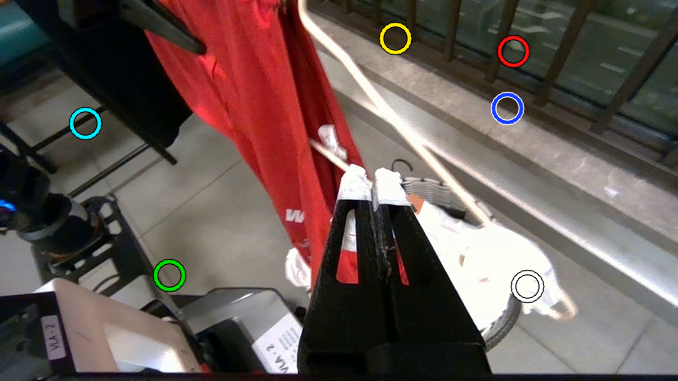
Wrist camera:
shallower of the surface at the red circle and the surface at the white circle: surface at the white circle
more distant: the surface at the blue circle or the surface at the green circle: surface at the green circle
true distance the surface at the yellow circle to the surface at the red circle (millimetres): 337
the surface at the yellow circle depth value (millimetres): 980
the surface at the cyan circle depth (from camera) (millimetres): 1526
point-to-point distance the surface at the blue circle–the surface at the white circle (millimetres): 479
